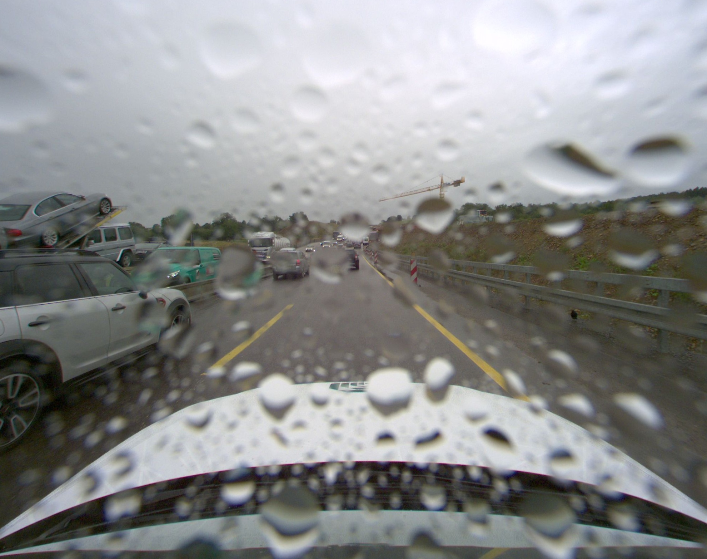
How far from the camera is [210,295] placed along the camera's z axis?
501 inches

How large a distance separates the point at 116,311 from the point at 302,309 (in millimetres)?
5349

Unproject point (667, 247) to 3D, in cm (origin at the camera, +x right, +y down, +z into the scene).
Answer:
(1171, -119, 1287)

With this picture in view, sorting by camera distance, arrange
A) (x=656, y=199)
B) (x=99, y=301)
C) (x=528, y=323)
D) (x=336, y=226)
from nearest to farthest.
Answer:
1. (x=99, y=301)
2. (x=528, y=323)
3. (x=656, y=199)
4. (x=336, y=226)

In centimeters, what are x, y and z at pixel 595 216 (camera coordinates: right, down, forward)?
(1403, -362, 1986)

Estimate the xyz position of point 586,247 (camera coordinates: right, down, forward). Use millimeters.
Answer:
(11663, -1612, 17246)

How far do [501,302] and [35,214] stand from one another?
577 inches

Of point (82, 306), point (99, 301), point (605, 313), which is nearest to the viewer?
point (82, 306)

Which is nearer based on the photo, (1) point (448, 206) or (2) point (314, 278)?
(1) point (448, 206)

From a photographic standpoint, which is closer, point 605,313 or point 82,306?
point 82,306

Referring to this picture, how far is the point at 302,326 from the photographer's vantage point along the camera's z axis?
24.2 ft

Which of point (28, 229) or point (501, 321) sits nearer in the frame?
point (501, 321)

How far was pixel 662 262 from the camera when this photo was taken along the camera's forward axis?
12250 mm

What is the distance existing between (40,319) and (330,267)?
27.8 meters

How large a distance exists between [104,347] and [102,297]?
1.77 ft

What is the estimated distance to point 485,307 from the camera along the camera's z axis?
960cm

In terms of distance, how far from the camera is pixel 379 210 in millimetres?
14945

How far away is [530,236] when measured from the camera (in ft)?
80.7

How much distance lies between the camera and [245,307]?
10062 millimetres

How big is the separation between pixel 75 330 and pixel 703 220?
18.4 metres

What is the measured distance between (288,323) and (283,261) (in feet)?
38.3

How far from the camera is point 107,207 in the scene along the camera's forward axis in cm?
1348

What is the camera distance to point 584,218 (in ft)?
67.9
